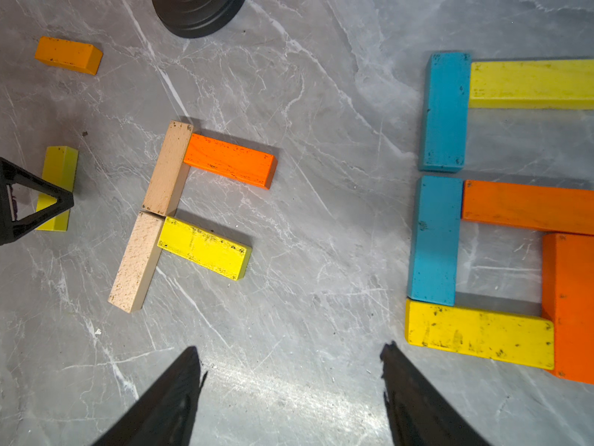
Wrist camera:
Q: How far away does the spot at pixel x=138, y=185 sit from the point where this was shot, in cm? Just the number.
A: 27.1
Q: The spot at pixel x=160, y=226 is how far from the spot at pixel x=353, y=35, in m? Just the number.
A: 0.256
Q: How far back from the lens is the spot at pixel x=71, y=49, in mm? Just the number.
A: 295
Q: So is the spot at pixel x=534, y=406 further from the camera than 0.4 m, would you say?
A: nope
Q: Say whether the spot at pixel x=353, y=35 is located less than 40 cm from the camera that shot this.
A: yep
